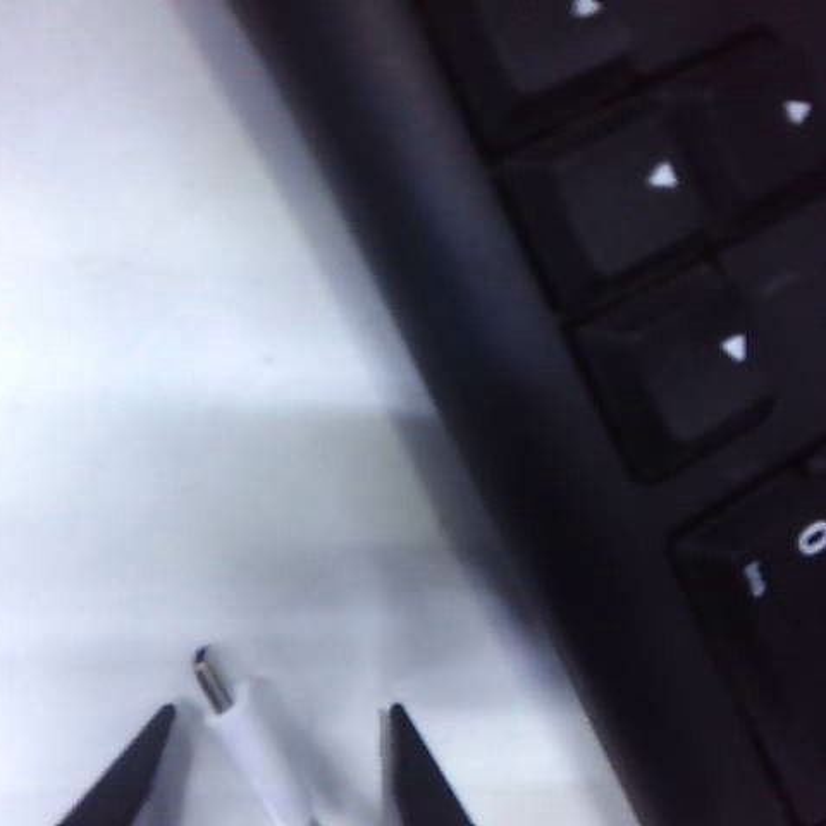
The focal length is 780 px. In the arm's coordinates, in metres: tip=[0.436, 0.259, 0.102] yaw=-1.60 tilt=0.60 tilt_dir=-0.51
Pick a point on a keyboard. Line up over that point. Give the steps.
Keyboard: at (622, 345)
Going straight down, the gripper lands at: (270, 690)
Offset right in the image ≈ 0.033 m
Offset up in the image ≈ 0.045 m
Image right, in the arm's axes = (cos(yaw), sin(yaw)) = (cos(-1.60), sin(-1.60)) = (-0.029, -1.000)
Image up, in the arm's axes = (-sin(yaw), cos(yaw)) = (1.000, -0.029)
Move = offset right × image right + offset up × image up = 0.033 × (-0.029, -1.000) + 0.045 × (1.000, -0.029) = (0.044, -0.034) m
Target = tip + move = (0.436, 0.259) + (0.044, -0.034) = (0.480, 0.225) m
Length of the move = √(0.044² + (-0.034)²) = 0.056 m
Lined up to begin with (within 0.02 m)? 0.056 ≥ 0.02, so no
